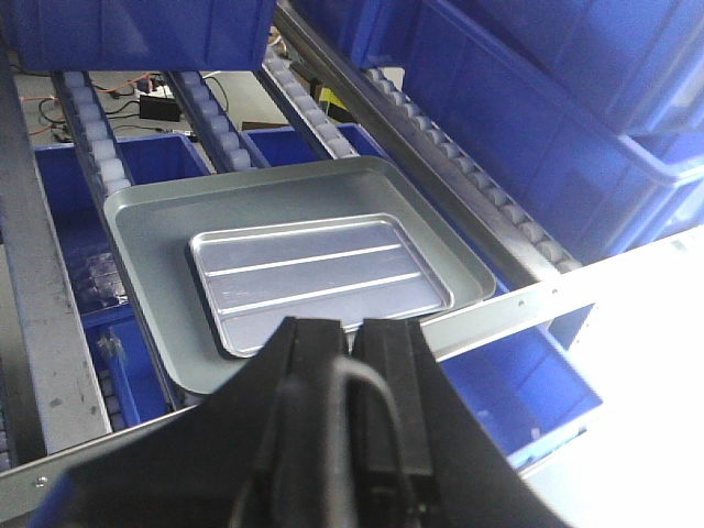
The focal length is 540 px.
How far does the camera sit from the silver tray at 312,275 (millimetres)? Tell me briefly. The silver tray at 312,275 is at a depth of 516 millimetres.
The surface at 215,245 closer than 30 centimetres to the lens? no
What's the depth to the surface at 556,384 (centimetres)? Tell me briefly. Looking through the camera, the surface at 556,384 is about 101.6 centimetres away.
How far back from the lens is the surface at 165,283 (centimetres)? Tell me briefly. Relative to the camera, the surface at 165,283 sits at a depth of 46.0 centimetres.
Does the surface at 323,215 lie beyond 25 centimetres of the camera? yes
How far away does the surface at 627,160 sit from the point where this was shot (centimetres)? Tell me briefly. In camera coordinates, the surface at 627,160 has a depth of 61.4 centimetres.
